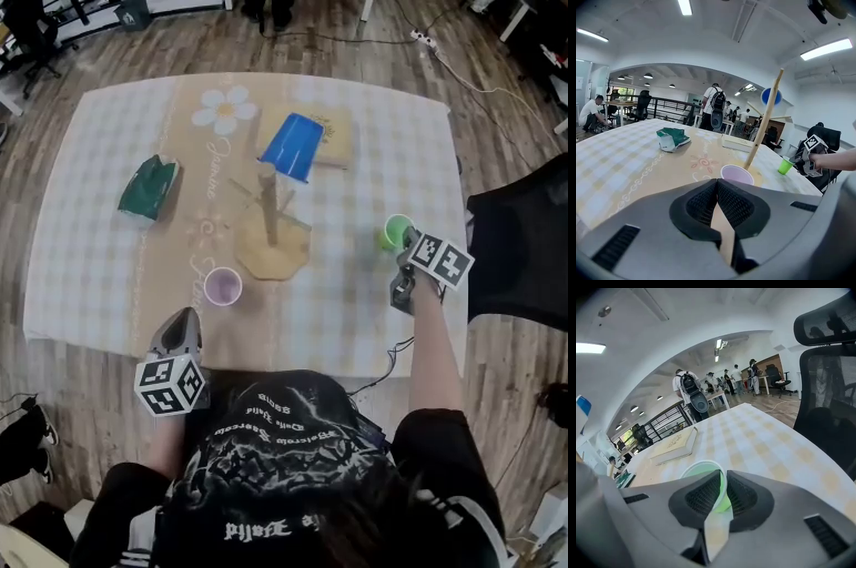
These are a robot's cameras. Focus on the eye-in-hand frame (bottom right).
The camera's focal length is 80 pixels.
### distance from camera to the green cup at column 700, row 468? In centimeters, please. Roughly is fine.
12cm

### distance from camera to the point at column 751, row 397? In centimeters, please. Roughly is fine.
325cm

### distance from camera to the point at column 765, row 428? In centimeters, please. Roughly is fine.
23cm

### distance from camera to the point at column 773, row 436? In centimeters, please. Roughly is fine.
19cm

